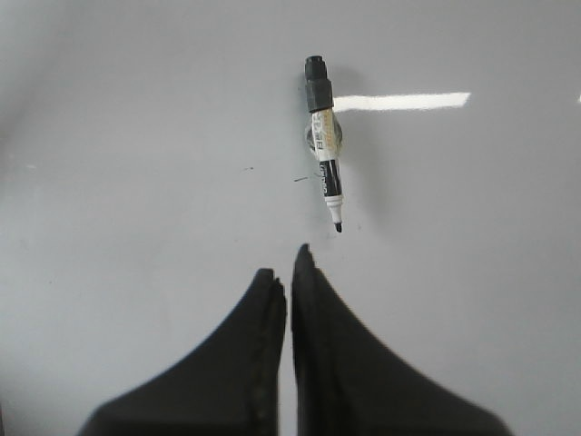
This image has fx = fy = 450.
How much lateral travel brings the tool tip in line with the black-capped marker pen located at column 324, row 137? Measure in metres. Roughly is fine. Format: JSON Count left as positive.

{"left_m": -0.03}

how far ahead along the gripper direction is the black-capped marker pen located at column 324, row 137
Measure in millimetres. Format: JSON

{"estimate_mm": 239}

